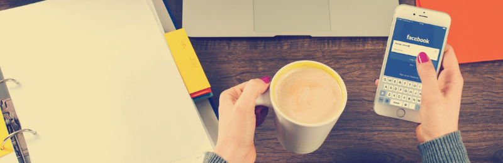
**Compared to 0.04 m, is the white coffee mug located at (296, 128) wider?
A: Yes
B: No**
A: Yes

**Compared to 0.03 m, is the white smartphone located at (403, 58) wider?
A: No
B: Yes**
B: Yes

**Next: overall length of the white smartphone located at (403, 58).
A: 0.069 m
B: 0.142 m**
B: 0.142 m

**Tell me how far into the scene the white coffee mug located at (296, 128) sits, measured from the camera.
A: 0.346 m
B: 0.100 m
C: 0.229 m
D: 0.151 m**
A: 0.346 m

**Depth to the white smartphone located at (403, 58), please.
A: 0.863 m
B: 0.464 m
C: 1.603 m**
B: 0.464 m

